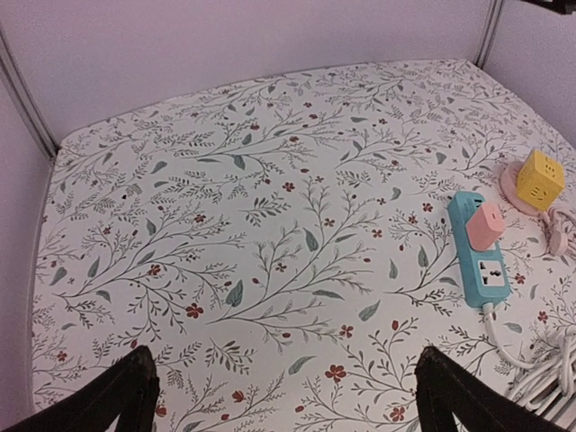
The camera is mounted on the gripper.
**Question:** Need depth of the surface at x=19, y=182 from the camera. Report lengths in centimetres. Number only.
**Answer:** 39.9

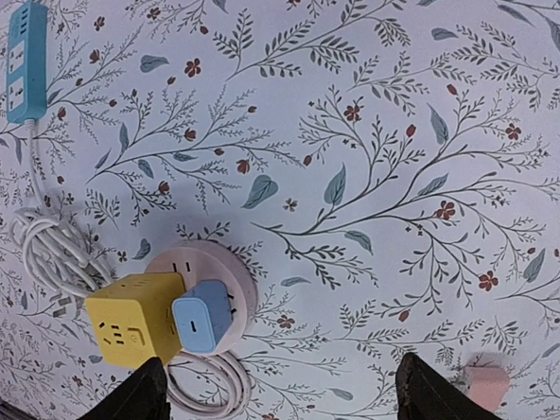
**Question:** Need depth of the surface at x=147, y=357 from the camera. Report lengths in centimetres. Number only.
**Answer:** 20.0

